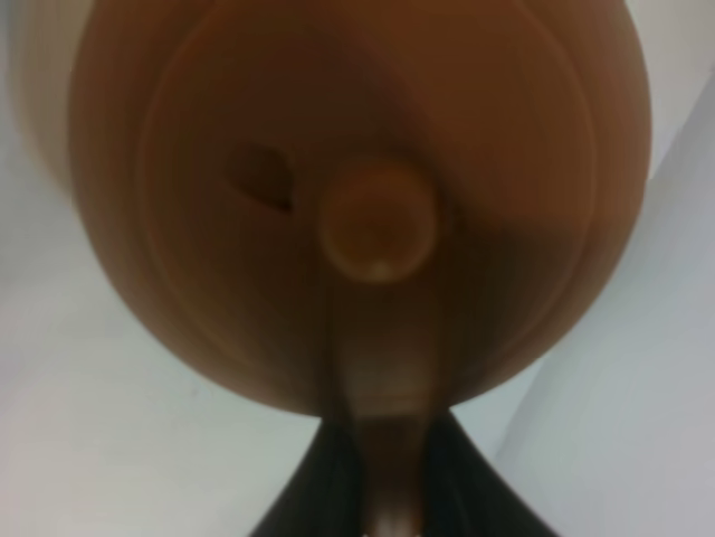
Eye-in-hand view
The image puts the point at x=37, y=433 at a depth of 23.0 cm.
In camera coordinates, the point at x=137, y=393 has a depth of 25.1 cm.
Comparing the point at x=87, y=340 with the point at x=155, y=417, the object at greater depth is the point at x=155, y=417.
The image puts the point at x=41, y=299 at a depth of 18.7 cm.
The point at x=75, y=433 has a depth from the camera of 24.5 cm.
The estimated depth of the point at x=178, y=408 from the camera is 27.8 cm.
